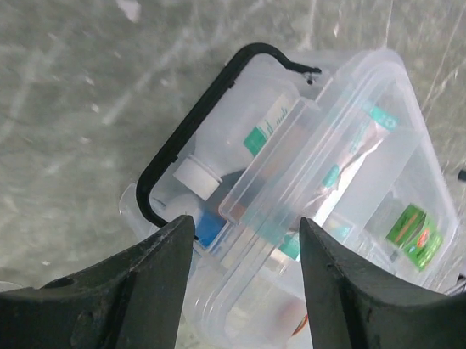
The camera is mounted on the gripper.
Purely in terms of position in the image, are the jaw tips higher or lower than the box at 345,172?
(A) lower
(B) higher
(A)
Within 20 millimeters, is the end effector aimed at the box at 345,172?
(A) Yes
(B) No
(B)
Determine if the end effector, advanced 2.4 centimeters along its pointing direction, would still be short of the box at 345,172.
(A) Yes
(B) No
(A)
